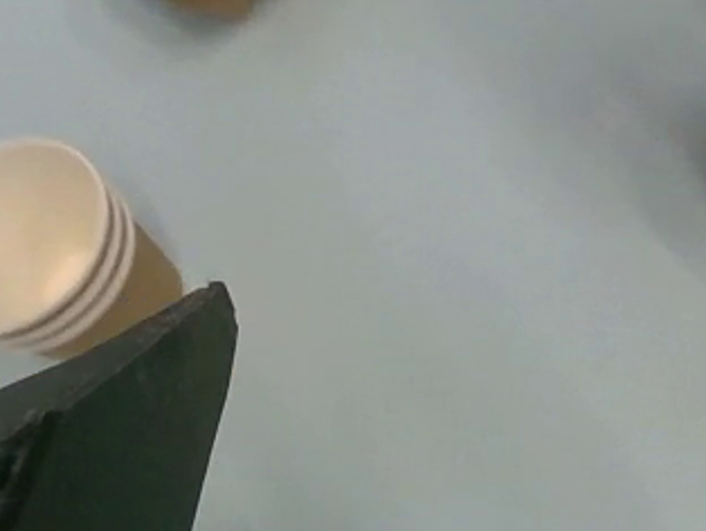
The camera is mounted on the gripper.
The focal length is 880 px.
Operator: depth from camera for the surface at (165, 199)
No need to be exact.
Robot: It's about 20 inches away.
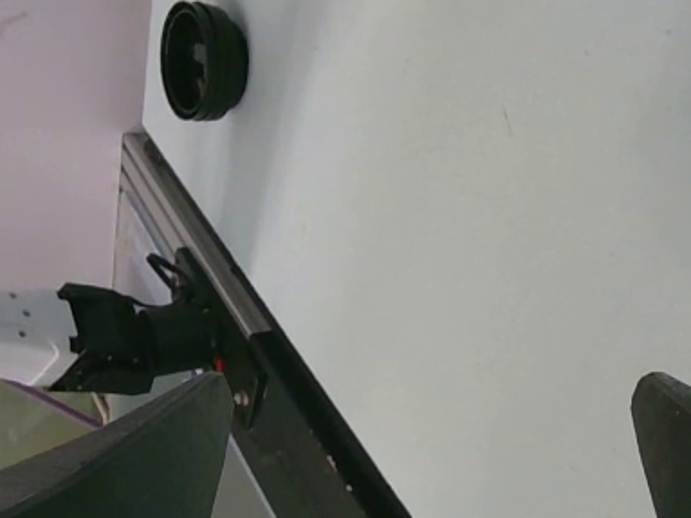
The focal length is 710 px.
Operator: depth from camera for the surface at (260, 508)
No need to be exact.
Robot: It's about 25 inches away.
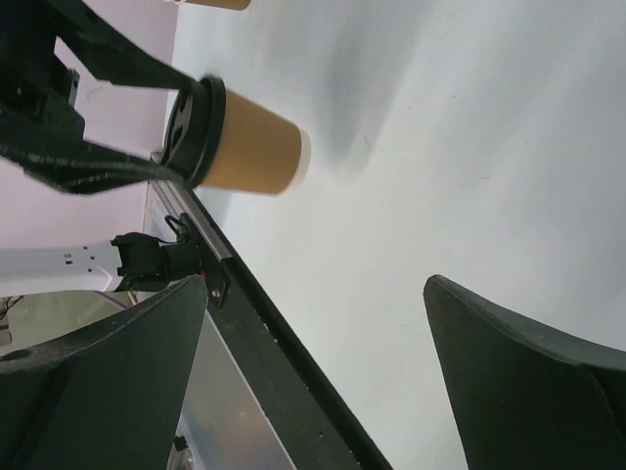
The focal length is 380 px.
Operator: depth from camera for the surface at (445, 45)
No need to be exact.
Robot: It's about 11 inches away.
